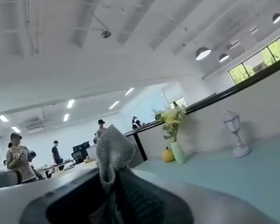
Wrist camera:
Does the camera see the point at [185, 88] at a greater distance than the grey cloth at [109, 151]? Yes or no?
yes
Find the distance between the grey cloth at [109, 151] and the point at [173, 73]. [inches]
about 197.5 inches
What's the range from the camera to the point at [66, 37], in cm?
about 239.9 centimeters
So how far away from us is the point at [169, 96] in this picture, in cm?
about 548.9 centimeters
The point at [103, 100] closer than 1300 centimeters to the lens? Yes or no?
yes
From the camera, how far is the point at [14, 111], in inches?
about 69.4 inches
